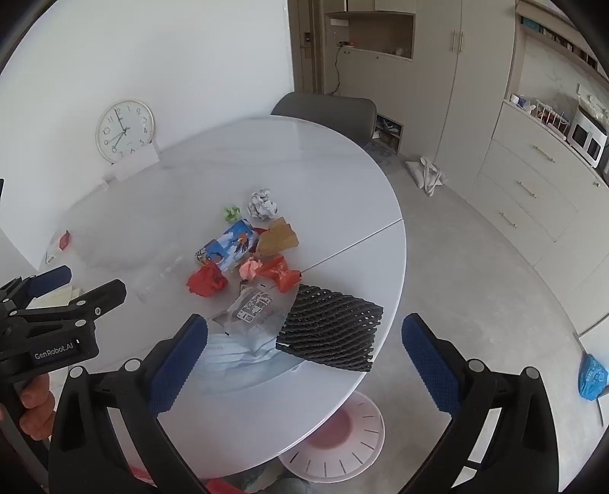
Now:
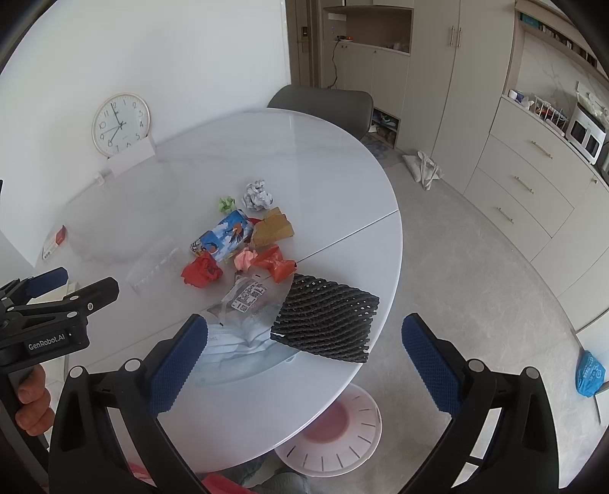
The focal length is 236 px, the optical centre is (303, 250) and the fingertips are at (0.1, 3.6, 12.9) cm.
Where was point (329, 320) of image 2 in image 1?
[334, 330]
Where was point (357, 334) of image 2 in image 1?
[361, 344]
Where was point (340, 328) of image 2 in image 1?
[345, 338]
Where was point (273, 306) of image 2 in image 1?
[279, 316]
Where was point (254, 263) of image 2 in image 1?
[259, 273]
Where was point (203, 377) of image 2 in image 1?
[208, 385]
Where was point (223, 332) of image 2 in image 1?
[229, 341]
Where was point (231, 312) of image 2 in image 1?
[236, 322]
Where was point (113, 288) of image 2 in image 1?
[120, 291]
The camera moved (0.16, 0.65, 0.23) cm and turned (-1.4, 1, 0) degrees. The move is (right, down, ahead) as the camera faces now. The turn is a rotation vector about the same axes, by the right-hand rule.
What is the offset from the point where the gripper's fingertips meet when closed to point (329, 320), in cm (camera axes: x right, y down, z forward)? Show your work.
Same point in image 1: (334, 330)
Lens distortion: small
Without the rotation = (334, 330) rotated by (1.4, -1, 0) degrees = (330, 323)
Parallax in y = 323 − 320 = 3 px, too small to triangulate
Depth ≈ 29.3 cm
Right of the camera ≈ 3.3 cm
Down from the camera ≈ 9.0 cm
From the fingertips = (right, down, depth) − fingertips = (3.3, 9.0, 29.3) − (0.1, 3.6, 12.9) = (3.2, 5.4, 16.4) cm
Would the fingertips close on that exact spot? no
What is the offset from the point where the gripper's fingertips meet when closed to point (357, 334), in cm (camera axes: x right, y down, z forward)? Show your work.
Same point in image 1: (361, 344)
Lens distortion: small
Without the rotation = (361, 344) rotated by (1.4, -1, 0) degrees = (356, 337)
Parallax in y = 337 − 334 = 3 px, too small to triangulate
Depth ≈ 28.7 cm
Right of the camera ≈ 6.9 cm
Down from the camera ≈ 10.9 cm
From the fingertips = (right, down, depth) − fingertips = (6.9, 10.9, 28.7) − (0.1, 3.6, 12.9) = (6.8, 7.3, 15.8) cm
Would the fingertips close on that exact spot? no
